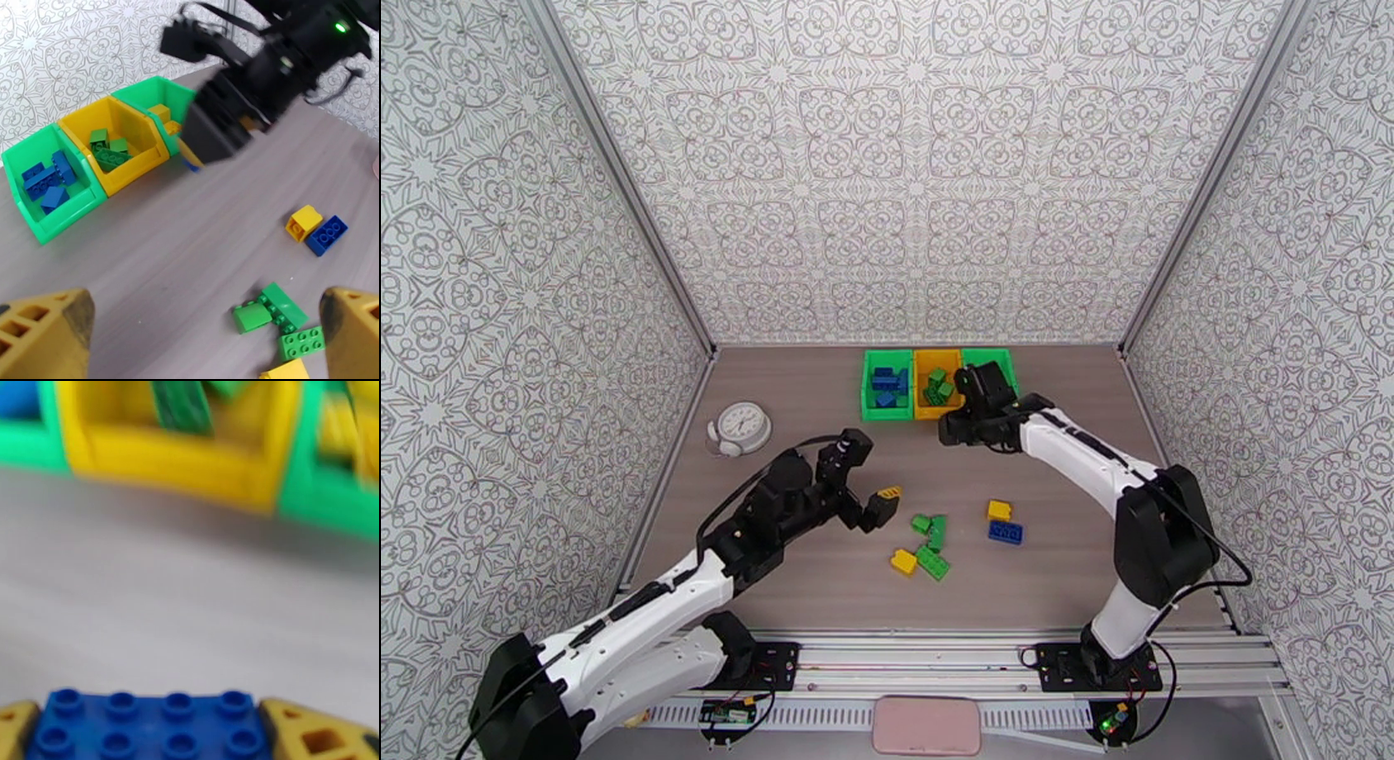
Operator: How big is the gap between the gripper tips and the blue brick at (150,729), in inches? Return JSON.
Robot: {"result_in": 1.1}
